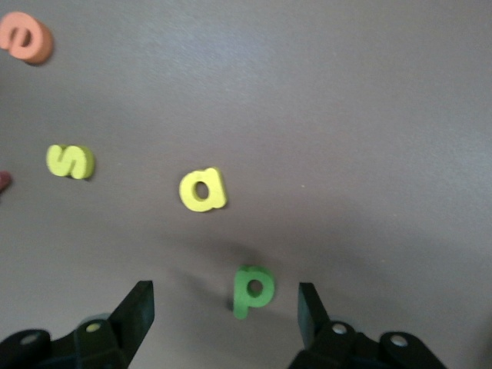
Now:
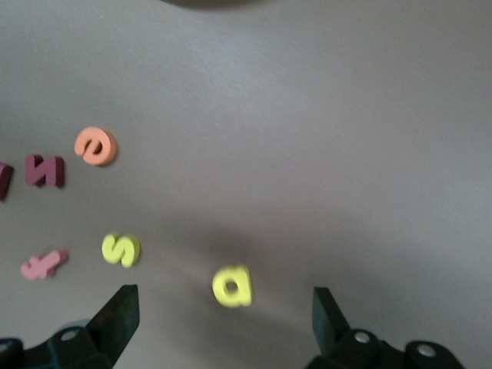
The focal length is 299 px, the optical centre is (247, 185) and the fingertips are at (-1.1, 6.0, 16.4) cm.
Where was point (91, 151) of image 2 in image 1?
[18, 44]
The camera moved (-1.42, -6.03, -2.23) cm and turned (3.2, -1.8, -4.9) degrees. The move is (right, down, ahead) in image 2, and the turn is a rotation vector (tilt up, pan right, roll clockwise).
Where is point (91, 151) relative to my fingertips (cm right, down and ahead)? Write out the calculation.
Same point in image 1: (18, 44)
Lens distortion: small
With the camera's turn undone = (18, 44) rotated by (-3.2, 1.8, 4.9) degrees = (50, 49)
Shift in y = 49 − 151 = -102 px
Pixels from centre = 49 − 185 = -136 px
Depth = (focal length × move down − pixels from centre × move ahead) ÷ shift = (299 × (-6.03) − (-136) × (-2.23)) ÷ (-102) = (-1802.97 − 303.28) ÷ (-102) = -2106.25 ÷ (-102) = 20.6 cm
Right of the camera ≈ -10.9 cm
Down from the camera ≈ -2.4 cm
From the fingertips = (right, down, depth) − fingertips = (-10.9, -2.4, 20.6) − (-1.1, 6.0, 16.4) = (-9.8, -8.4, 4.2) cm
Between the fingers? no
